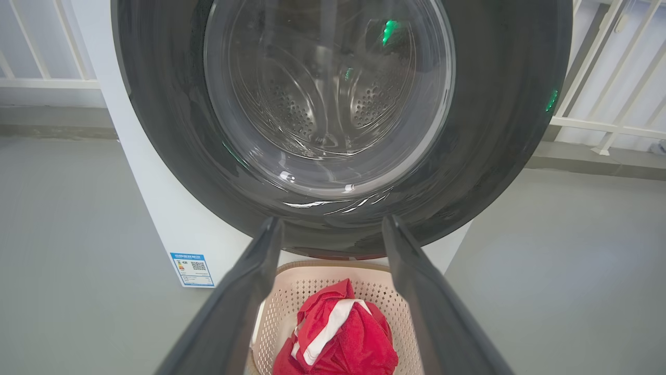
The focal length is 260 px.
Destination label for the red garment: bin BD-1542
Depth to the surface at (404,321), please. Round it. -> Approximately 51 cm.
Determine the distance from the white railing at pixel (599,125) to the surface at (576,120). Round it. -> Approximately 13 cm.
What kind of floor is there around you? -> The floor is a smooth, plain grey-green surface.
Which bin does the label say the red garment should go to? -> The red garment should go to bin BD-1542.
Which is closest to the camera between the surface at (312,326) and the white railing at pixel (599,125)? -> The surface at (312,326).
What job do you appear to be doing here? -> I appear to be doing laundry, with clothing to be moved between a basket and a washing machine.
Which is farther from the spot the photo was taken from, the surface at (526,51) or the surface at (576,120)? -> The surface at (576,120).
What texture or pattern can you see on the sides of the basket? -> The basket's sides are covered in rows of small holes.
